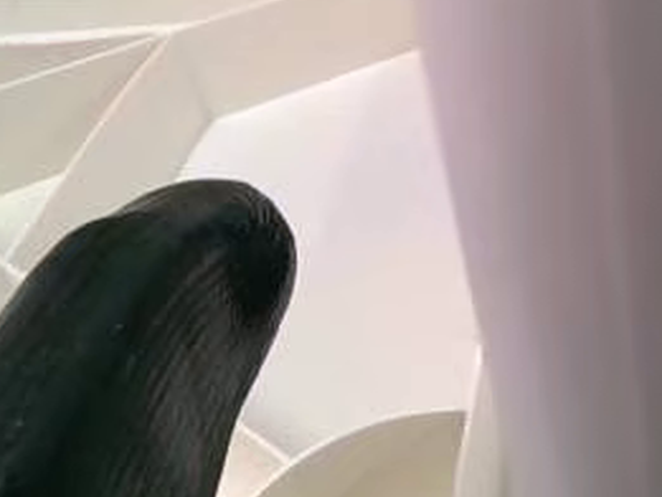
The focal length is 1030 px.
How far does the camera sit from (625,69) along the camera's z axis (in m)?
0.05

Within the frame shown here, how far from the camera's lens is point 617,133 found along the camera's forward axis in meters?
0.05

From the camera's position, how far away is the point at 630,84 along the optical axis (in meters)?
0.05

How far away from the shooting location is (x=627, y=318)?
56mm

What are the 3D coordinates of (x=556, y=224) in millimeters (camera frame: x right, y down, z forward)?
(12, -1, 55)

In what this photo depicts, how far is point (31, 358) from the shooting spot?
71mm

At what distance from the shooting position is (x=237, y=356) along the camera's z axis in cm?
8.6

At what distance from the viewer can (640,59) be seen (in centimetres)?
4.6

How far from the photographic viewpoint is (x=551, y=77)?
50mm

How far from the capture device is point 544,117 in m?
0.05

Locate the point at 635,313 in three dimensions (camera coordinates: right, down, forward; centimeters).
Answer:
(1.7, 0.4, 5.5)
